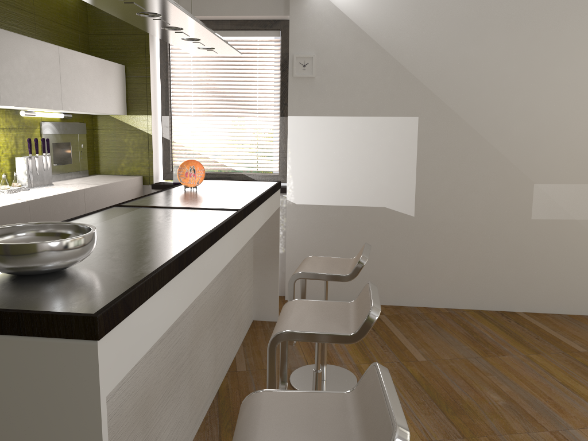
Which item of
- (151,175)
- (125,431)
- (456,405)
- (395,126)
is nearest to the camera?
(125,431)

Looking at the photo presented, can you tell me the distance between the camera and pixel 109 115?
15.2 ft

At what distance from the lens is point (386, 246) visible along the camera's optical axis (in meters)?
4.46

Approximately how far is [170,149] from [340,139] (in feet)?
5.33

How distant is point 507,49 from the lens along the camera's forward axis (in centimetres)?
408

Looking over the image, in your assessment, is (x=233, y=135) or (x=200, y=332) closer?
(x=200, y=332)

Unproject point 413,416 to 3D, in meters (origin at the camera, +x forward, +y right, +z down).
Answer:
(2.77, 0.65, 1.07)

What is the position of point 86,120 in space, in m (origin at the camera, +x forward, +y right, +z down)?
(4.54, -1.85, -0.89)

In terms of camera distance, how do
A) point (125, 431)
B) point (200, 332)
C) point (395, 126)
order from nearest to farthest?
point (125, 431), point (200, 332), point (395, 126)

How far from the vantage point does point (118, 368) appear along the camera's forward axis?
1.17 metres

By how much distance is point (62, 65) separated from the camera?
3533 mm

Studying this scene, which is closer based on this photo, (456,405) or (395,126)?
(456,405)

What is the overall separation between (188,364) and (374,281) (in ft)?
8.04

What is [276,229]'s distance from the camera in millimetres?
3979

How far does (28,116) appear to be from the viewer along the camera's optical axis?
3721mm

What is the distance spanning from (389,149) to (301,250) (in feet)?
3.81

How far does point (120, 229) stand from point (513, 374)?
2.64m

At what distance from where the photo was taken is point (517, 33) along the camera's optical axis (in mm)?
4053

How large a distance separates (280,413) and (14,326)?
0.72 m

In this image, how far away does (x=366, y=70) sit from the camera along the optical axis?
4221 mm

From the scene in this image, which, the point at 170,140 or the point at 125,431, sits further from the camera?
the point at 170,140

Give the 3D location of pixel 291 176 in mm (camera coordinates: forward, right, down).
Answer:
(4436, -23, -383)

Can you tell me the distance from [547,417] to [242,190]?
221 cm
